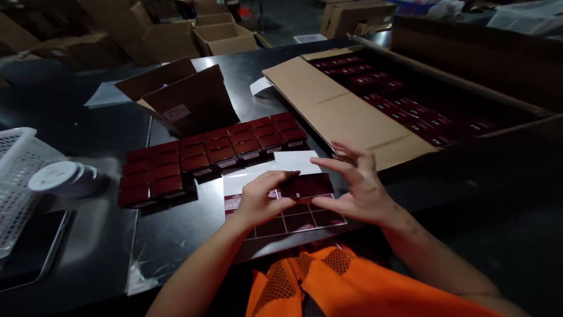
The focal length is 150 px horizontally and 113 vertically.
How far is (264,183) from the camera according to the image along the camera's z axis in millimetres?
231

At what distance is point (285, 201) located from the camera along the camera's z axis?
24.0 cm

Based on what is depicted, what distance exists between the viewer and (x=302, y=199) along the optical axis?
0.808 feet

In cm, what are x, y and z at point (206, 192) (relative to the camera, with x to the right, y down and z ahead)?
(-18.3, 10.8, 36.3)

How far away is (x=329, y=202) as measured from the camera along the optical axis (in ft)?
0.725

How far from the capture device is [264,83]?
56.4 cm

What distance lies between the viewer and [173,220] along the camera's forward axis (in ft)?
1.070

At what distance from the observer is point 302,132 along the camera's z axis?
1.322 ft

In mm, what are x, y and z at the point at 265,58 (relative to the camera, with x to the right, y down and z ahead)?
(-89, -725, 815)

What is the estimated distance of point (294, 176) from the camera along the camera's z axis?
0.790 ft

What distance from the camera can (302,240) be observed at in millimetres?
309

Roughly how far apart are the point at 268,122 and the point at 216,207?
31.5cm

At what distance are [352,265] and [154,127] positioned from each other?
0.721 meters

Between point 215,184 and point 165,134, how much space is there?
30.9 cm

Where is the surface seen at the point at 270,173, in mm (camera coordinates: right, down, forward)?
(-18, 32, 243)

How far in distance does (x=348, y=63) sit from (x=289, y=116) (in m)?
0.379

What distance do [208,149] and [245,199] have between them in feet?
0.709
